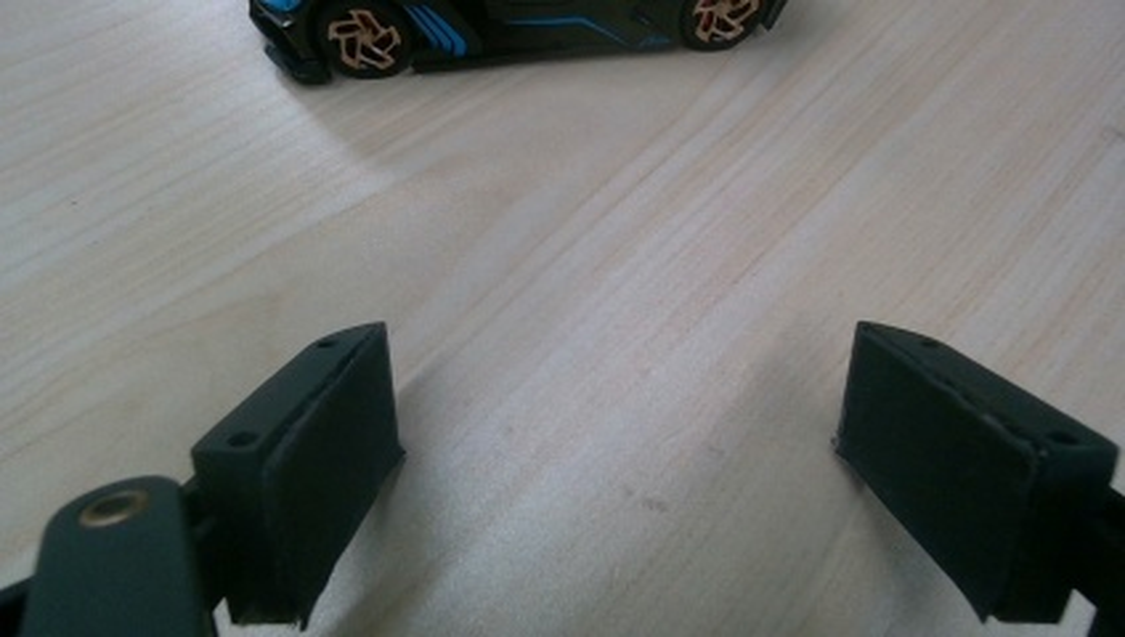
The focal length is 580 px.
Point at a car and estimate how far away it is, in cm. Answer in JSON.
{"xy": [362, 38], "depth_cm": 14.0}
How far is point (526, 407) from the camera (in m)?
0.107
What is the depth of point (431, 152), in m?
0.137
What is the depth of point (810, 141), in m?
0.139
